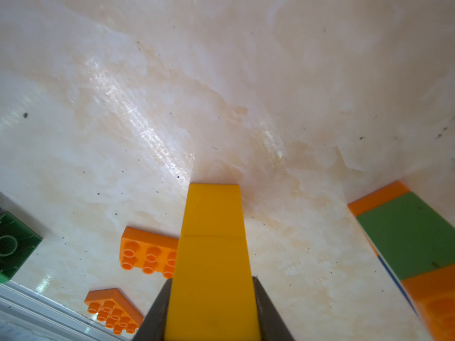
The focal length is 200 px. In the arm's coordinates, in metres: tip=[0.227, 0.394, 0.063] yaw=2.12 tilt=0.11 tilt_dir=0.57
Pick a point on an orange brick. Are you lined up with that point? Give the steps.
Orange brick: pixel (148, 250)
Where the gripper would land: (210, 207)
Error right in the picture ≈ -0.045 m
Error up in the picture ≈ -0.031 m
Picture right, in the arm's axes = (cos(yaw), sin(yaw)) = (cos(2.12), sin(2.12)) = (-0.522, 0.853)
Picture up, in the arm's axes = (-sin(yaw), cos(yaw)) = (-0.853, -0.522)
Move = error right · picture right + error up · picture up = -0.045 · (-0.522, 0.853) + (-0.031) · (-0.853, -0.522) = (0.050, -0.022) m
New position = tip + move = (0.227, 0.394) + (0.050, -0.022) = (0.277, 0.372) m
Length of the move = √(0.050² + (-0.022)²) = 0.055 m
Lined up (within 0.02 m)? 0.055 ≥ 0.02, so no
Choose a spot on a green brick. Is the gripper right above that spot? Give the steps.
Green brick: pixel (420, 244)
Where the gripper would land: (210, 207)
Error right in the picture ≈ 0.104 m
Error up in the picture ≈ 0.013 m, after correcting for the viewing angle (in raw pixels, the point is below the landing spot)
Picture right, in the arm's axes = (cos(yaw), sin(yaw)) = (cos(2.12), sin(2.12)) = (-0.522, 0.853)
Picture up, in the arm's axes = (-sin(yaw), cos(yaw)) = (-0.853, -0.522)
Move = error right · picture right + error up · picture up = 0.104 · (-0.522, 0.853) + 0.013 · (-0.853, -0.522) = (-0.065, 0.082) m
New position = tip + move = (0.227, 0.394) + (-0.065, 0.082) = (0.162, 0.476) m
Length of the move = √((-0.065)² + 0.082²) = 0.105 m
Lined up (within 0.02 m)? 0.105 ≥ 0.02, so no
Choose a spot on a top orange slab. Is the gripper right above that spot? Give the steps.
Top orange slab: pixel (396, 189)
Where the gripper would land: (210, 207)
Error right in the picture ≈ 0.114 m
Error up in the picture ≈ 0.021 m
Picture right, in the arm's axes = (cos(yaw), sin(yaw)) = (cos(2.12), sin(2.12)) = (-0.522, 0.853)
Picture up, in the arm's axes = (-sin(yaw), cos(yaw)) = (-0.853, -0.522)
Move = error right · picture right + error up · picture up = 0.114 · (-0.522, 0.853) + 0.021 · (-0.853, -0.522) = (-0.077, 0.086) m
New position = tip + move = (0.227, 0.394) + (-0.077, 0.086) = (0.150, 0.480) m
Length of the move = √((-0.077)² + 0.086²) = 0.115 m
Lined up (within 0.02 m)? 0.115 ≥ 0.02, so no
